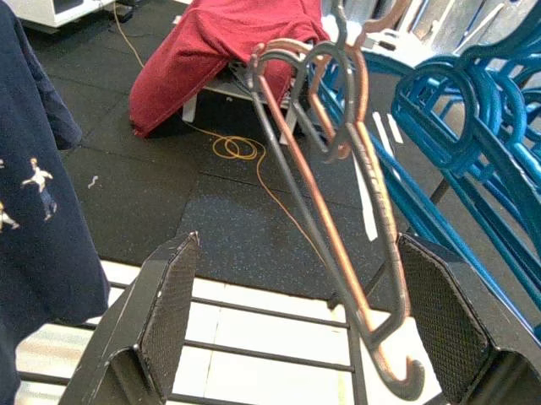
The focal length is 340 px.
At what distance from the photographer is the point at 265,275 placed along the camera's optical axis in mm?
1041

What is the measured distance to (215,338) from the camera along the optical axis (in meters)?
0.863

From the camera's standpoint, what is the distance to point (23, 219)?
1.349ft

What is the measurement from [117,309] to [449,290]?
2.97 inches

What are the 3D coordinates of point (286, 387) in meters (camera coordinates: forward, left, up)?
(0.821, -0.036, -0.453)

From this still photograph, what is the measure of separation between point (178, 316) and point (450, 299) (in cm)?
6.6

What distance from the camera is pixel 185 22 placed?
116.9cm

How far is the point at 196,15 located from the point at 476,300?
1.299 meters

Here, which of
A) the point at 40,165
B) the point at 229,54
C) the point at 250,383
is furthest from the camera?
the point at 229,54

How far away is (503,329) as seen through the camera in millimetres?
69

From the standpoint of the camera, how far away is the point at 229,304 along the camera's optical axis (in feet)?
3.023

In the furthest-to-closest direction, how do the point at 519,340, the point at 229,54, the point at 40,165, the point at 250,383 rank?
the point at 229,54
the point at 250,383
the point at 40,165
the point at 519,340

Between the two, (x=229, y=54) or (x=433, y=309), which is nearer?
(x=433, y=309)

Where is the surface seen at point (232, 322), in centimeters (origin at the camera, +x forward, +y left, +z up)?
(90.2, 10.2, -32.6)

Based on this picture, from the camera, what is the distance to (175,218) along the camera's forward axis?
1112 mm

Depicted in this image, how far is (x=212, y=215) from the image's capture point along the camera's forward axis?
116.6 centimetres

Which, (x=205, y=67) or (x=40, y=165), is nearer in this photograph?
(x=40, y=165)

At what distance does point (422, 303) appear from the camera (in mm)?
93

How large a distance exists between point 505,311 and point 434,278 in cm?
1.6

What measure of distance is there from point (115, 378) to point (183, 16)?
133.7 cm

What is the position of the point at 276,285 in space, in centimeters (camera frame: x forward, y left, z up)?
(102.5, -1.7, -26.0)

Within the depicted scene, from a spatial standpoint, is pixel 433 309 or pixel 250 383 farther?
pixel 250 383
